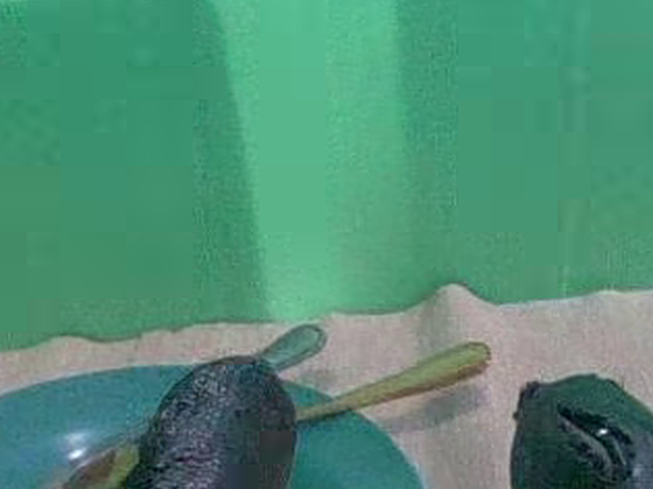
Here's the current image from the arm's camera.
From the lens, the surface at (322, 257) is about 434mm away.
The distance between the lens and the surface at (635, 202) is 420mm.
Of the surface at (566, 444) and the surface at (502, 25), the lower depth value goes to the surface at (566, 444).
The range offset of the surface at (438, 106) beyond the surface at (566, 403) is 318mm.
The estimated distance from the surface at (566, 444) to the surface at (502, 25) is 334mm.
The surface at (289, 193) appears at a camera distance of 421mm.
A string stretched from the surface at (635, 202) to the surface at (438, 106) would measure 110mm.
